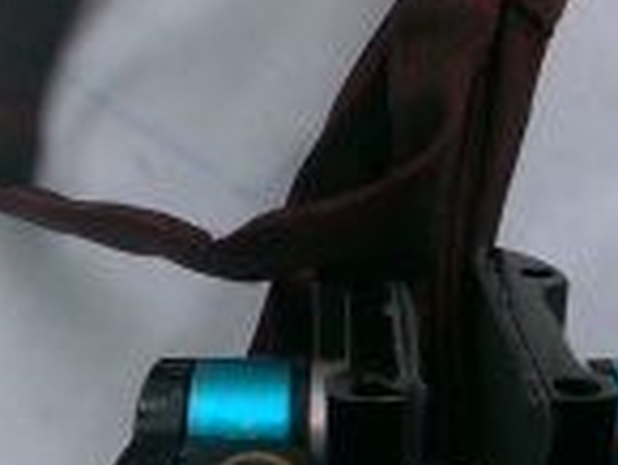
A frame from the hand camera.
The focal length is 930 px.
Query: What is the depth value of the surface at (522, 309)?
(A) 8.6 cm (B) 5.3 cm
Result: A
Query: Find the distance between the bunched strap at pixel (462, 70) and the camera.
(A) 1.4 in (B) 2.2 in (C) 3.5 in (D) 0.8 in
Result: C
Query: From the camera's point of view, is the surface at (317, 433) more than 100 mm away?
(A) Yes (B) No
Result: B
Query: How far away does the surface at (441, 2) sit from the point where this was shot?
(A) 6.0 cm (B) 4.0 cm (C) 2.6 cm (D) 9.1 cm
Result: D
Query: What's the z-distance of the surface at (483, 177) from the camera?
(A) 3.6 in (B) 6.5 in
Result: A
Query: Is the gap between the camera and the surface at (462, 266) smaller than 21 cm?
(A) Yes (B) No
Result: A
